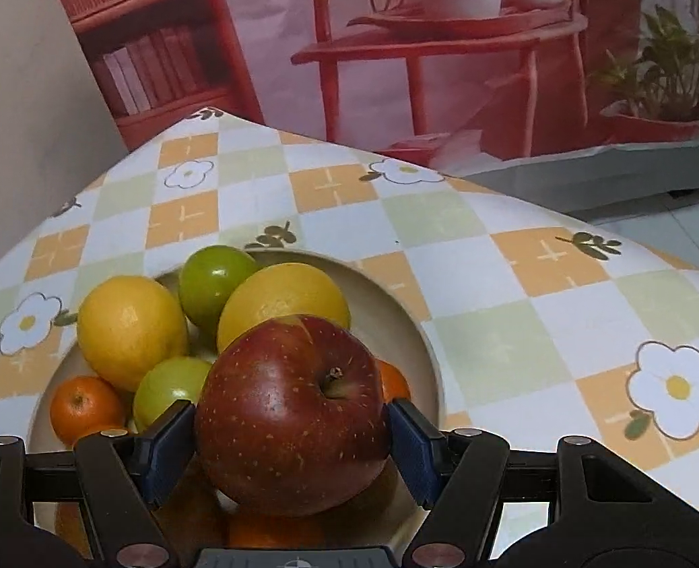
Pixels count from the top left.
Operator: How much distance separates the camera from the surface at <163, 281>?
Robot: 26.3 cm
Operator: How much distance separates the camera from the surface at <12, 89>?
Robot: 83.7 cm
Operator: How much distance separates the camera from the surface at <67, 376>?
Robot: 23.3 cm
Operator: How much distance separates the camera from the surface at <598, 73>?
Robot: 71.5 cm
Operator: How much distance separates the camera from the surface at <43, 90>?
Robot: 85.5 cm
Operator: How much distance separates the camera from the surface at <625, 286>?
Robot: 25.7 cm
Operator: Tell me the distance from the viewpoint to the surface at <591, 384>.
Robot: 22.0 cm
